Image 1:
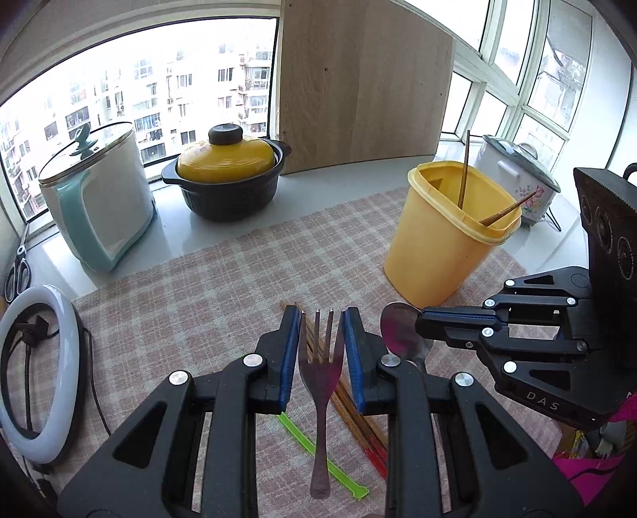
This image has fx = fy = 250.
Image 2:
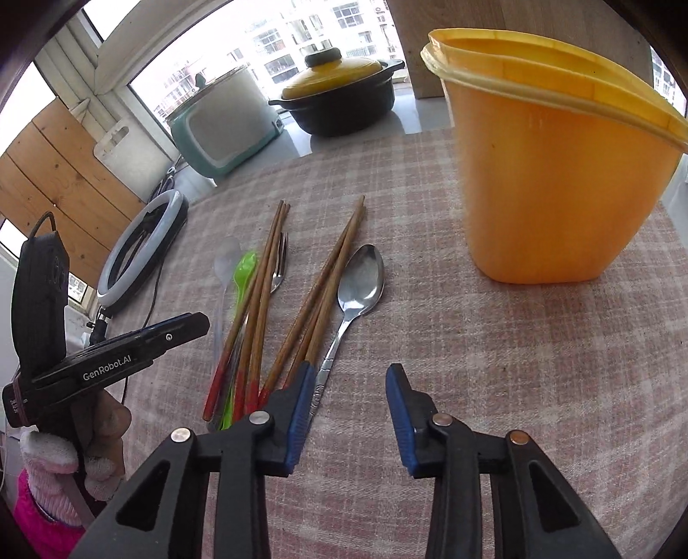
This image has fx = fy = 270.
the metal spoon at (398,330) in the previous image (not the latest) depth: 6in.
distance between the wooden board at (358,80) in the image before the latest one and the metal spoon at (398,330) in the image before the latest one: 19in.
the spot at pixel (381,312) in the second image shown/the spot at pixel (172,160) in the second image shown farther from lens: The spot at pixel (172,160) in the second image shown.
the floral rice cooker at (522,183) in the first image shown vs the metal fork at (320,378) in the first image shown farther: The floral rice cooker.
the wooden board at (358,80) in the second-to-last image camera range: 16in.
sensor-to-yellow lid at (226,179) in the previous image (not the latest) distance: 11in.
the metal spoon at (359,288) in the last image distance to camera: 7in.
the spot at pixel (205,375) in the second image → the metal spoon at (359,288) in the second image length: 6in.
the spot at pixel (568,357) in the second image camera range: 5in.
